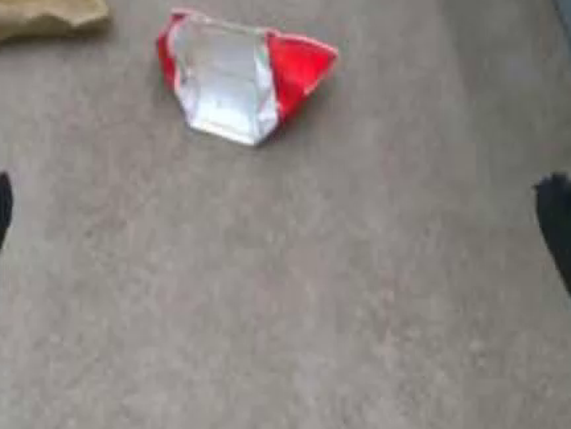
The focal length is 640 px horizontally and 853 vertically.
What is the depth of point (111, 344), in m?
0.437
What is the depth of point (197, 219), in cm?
49.8
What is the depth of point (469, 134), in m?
0.548
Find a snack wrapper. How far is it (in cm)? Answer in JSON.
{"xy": [237, 78], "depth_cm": 52.9}
